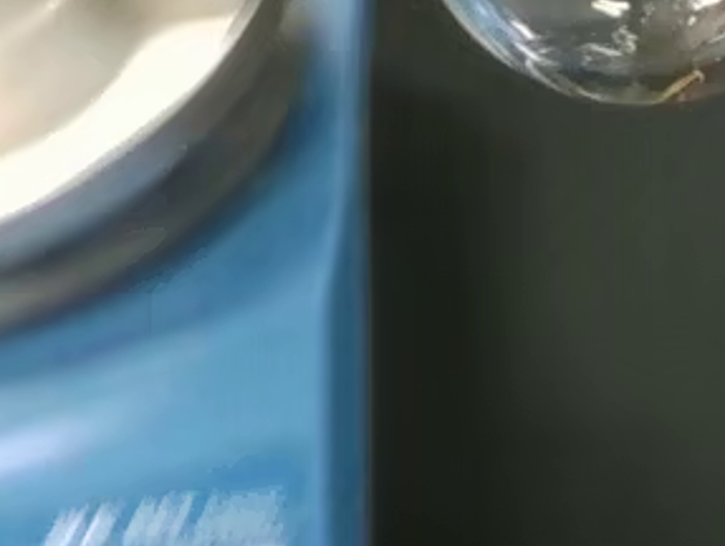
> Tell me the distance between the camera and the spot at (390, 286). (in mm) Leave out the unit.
382
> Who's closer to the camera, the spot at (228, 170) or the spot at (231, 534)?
spot at (231, 534)
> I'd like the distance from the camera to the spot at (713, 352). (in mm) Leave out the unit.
348
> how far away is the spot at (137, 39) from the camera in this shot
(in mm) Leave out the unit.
319
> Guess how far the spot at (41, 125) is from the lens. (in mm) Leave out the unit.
309
